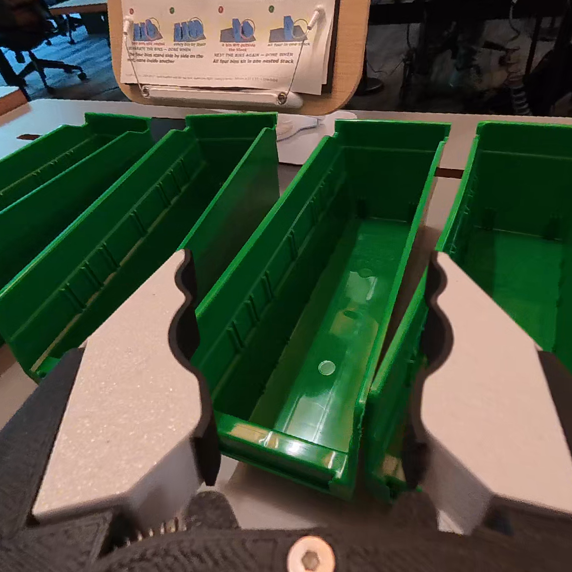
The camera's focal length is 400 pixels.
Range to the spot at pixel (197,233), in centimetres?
28.2

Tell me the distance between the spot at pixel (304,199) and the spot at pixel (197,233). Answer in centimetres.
9.2

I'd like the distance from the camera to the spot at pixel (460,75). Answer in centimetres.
235.8

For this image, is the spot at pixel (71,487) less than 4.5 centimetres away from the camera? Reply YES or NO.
NO

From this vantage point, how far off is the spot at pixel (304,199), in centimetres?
32.1

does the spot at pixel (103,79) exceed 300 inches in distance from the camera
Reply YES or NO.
NO

